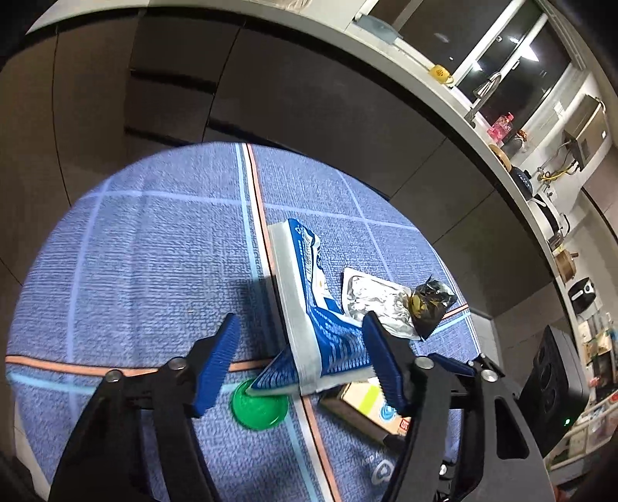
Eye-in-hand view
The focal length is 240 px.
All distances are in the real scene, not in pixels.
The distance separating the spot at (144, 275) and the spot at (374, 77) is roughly 665 millimeters.
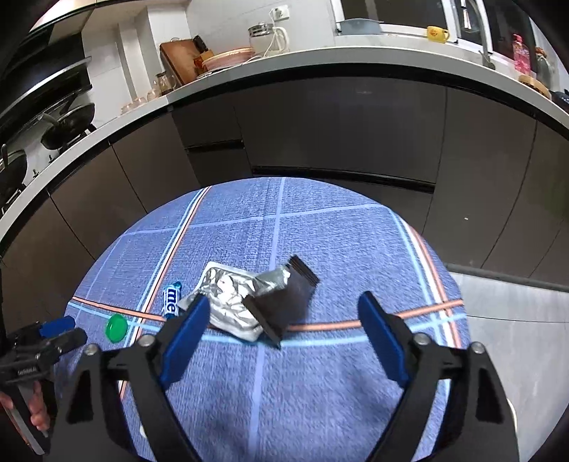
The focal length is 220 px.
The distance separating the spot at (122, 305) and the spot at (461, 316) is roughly 380 millimeters.
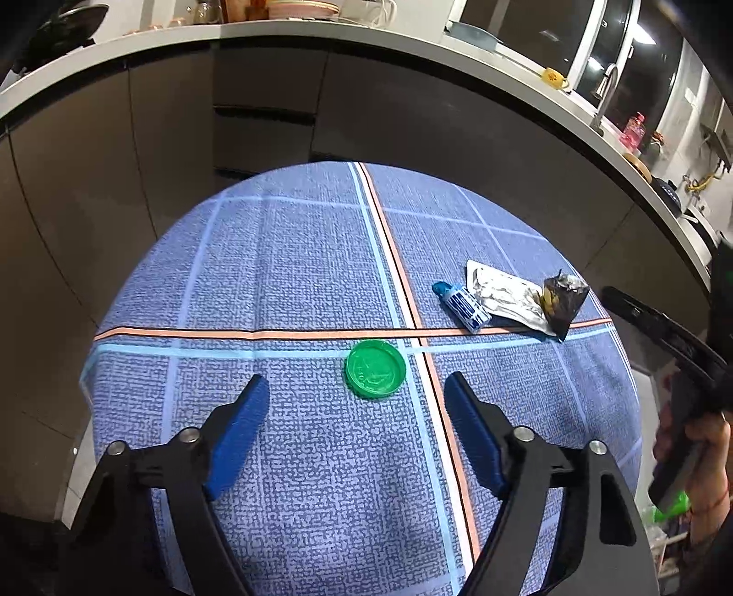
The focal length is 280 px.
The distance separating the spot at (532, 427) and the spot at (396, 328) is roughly 132 millimeters.
